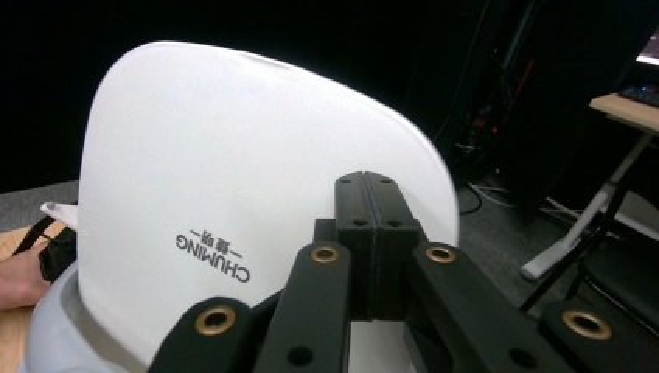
estimated depth of the desk @ (630, 109)	1.038 meters
depth of point (512, 70)	1.788 meters
point (530, 261) distance from lens	1.470 meters
